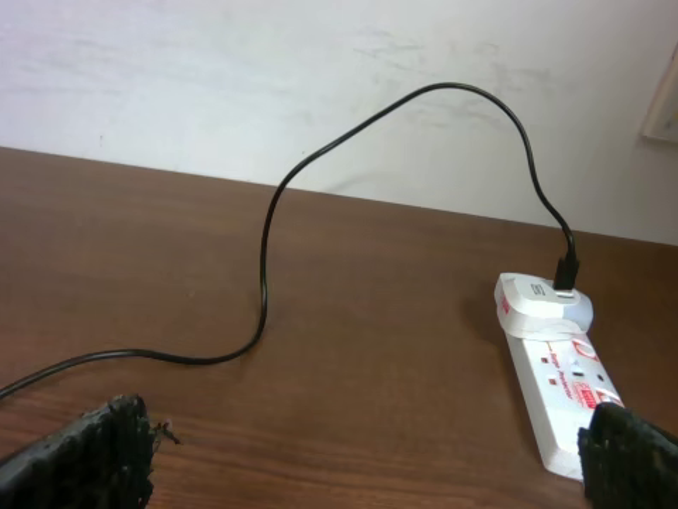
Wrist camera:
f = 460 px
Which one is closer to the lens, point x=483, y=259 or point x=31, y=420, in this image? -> Point x=31, y=420
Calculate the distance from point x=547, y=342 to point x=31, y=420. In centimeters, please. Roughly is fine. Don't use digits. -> Thirty-five centimetres
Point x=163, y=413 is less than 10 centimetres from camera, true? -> Nope
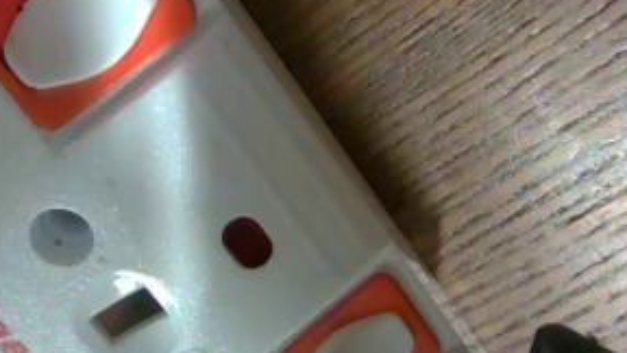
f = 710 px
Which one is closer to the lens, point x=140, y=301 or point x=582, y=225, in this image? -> Point x=140, y=301
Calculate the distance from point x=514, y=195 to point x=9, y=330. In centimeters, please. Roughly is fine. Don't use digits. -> Seven centimetres
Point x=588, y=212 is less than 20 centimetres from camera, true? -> Yep
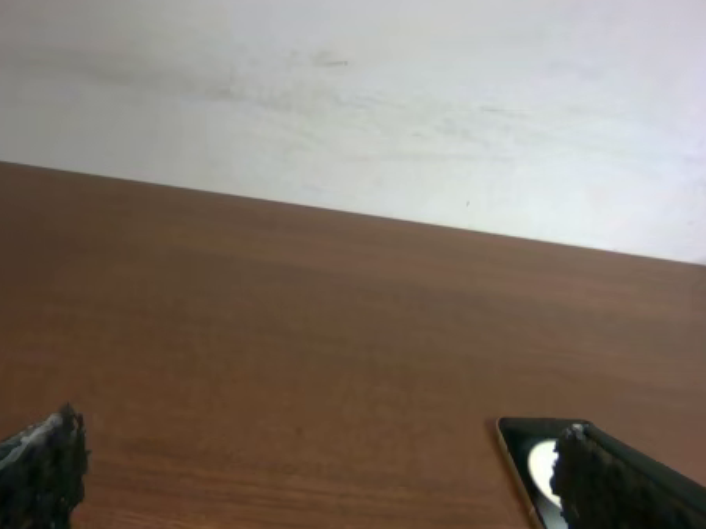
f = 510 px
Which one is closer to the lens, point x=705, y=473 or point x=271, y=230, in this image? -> Point x=705, y=473
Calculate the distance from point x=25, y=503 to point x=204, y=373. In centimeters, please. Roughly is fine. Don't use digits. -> Twenty-eight centimetres
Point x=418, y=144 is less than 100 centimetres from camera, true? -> Yep
